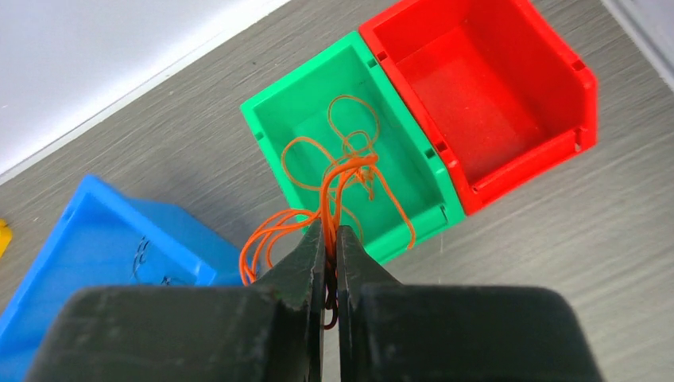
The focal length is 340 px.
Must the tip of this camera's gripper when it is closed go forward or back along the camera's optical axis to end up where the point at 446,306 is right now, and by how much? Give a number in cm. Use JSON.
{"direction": "back", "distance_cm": 11.6}

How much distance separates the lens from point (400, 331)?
0.032 m

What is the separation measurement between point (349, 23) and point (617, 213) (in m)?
0.318

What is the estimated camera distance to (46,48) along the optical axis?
347 mm

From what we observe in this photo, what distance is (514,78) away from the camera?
0.318 meters

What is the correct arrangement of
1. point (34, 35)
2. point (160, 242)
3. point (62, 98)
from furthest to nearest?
point (62, 98) → point (34, 35) → point (160, 242)

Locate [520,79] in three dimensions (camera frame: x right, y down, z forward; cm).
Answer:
(16.5, -10.2, 30.8)

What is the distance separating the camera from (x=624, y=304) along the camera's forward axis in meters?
0.287

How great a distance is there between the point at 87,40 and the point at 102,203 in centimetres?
18.6

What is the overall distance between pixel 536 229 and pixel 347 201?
0.575 feet

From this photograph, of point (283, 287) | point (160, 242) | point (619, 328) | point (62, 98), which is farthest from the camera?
point (62, 98)

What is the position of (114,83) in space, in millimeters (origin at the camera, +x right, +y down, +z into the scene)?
(-277, -134, 420)

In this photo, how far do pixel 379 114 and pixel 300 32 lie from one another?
140 millimetres

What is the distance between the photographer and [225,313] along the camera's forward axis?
33 millimetres

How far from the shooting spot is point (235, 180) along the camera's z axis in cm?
38.1

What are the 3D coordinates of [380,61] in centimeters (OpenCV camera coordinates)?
(3.3, -10.6, 27.8)

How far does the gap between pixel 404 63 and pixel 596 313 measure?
0.287 metres

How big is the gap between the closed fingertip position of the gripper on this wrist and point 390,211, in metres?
0.192

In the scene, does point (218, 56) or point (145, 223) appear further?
point (218, 56)

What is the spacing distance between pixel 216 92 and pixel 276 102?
0.443ft

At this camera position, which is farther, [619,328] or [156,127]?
[156,127]

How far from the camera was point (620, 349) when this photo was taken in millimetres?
283

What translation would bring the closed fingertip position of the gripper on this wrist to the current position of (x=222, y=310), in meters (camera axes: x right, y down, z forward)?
(-0.008, -0.005, -0.116)

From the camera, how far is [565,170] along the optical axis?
1.017 ft

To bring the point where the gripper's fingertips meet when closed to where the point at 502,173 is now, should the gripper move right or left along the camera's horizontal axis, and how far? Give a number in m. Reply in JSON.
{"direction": "right", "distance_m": 0.136}

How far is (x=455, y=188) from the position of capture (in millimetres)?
273

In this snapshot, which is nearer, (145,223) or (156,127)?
(145,223)
